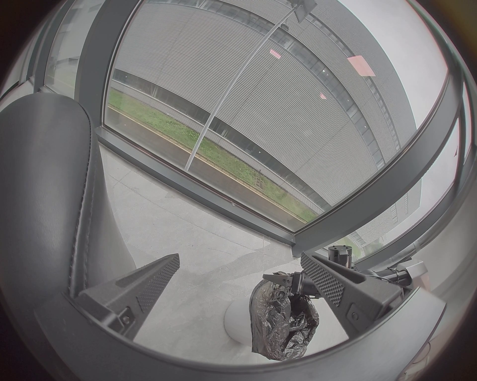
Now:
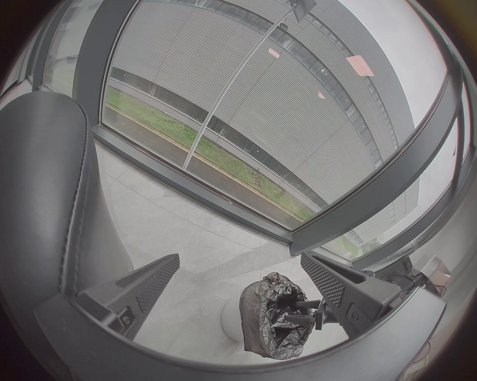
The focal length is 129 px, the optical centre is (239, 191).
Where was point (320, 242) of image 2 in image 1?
[323, 244]
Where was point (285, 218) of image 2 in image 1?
[288, 219]
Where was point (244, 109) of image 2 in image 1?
[246, 110]
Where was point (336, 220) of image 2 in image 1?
[338, 221]
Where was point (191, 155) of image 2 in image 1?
[193, 156]
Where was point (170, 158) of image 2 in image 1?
[172, 160]
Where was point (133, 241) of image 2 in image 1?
[135, 243]
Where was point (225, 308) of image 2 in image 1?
[227, 309]
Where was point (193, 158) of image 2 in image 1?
[195, 159]
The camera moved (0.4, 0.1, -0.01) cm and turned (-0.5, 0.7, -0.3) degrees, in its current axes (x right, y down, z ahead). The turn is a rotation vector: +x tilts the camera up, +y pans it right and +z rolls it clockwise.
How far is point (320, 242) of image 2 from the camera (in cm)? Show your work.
Match in image 1: (323, 244)
Lens distortion: too large to triangulate
Depth by eye ≈ 61.9 cm
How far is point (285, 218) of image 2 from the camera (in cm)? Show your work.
Match in image 1: (288, 219)
Lens distortion: small
With the camera's turn undone = (288, 219) rotated by (0.5, -0.7, 0.3) degrees = (286, 218)
Disparity in x = 286 − 285 = 1 px, too small to triangulate
Depth by eye ≈ 76.3 cm
